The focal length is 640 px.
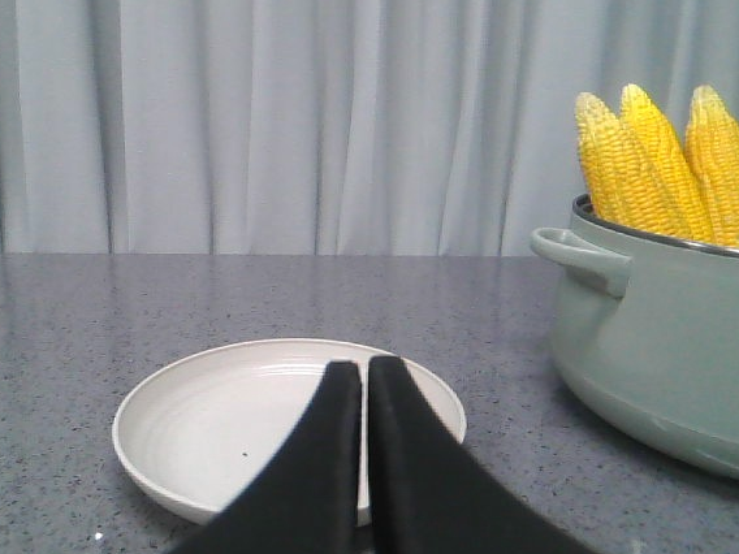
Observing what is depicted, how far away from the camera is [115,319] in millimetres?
576

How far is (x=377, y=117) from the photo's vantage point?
763mm

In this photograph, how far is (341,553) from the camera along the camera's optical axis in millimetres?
65

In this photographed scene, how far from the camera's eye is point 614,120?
0.437 m

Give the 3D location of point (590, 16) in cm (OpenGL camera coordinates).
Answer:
(26.3, 31.2, -76.0)

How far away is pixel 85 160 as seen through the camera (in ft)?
2.452

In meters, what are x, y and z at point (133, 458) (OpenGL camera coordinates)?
(-0.121, -0.093, -0.338)

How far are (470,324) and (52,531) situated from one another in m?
0.383

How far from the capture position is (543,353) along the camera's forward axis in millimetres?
540

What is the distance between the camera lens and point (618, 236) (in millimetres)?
376

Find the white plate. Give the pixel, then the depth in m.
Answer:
(220, 411), 0.408 m

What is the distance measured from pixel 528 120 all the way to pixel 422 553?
791 millimetres

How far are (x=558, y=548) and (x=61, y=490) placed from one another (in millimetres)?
342

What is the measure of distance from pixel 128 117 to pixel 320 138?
0.225 metres

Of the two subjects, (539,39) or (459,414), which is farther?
(539,39)

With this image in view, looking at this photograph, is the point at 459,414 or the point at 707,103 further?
the point at 707,103

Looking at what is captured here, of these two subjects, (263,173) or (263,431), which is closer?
(263,431)

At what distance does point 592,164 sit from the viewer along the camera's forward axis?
43.6 cm
